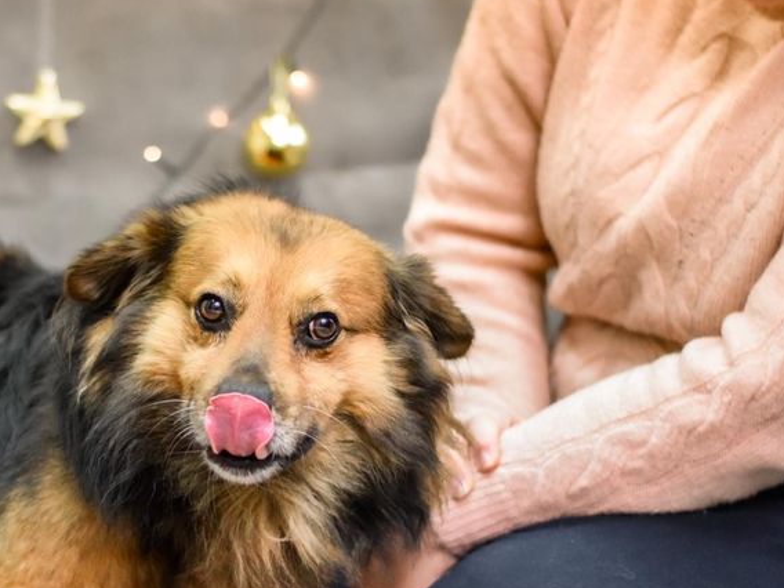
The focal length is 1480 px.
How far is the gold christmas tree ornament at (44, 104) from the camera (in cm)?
318.6
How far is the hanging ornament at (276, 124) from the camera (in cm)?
316.8
